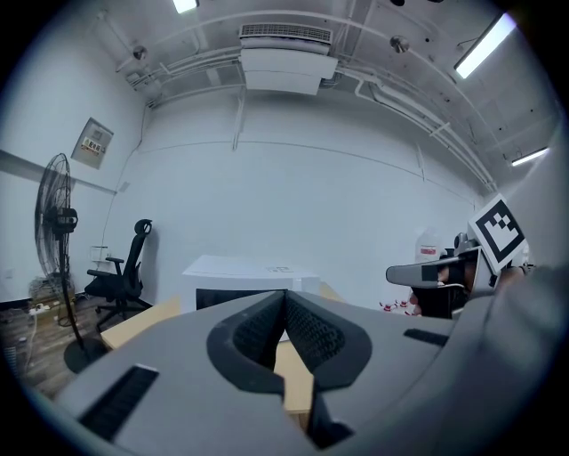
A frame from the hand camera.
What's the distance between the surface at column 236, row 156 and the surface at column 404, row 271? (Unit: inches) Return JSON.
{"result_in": 65.6}
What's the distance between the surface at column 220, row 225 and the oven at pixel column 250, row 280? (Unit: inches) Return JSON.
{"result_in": 42.5}
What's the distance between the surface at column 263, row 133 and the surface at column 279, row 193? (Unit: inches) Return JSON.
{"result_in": 32.2}
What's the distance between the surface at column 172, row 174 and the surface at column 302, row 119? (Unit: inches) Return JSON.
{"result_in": 70.6}
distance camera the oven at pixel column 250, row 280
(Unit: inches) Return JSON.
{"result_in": 15.4}
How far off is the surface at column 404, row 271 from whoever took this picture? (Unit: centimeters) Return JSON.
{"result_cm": 14.2}
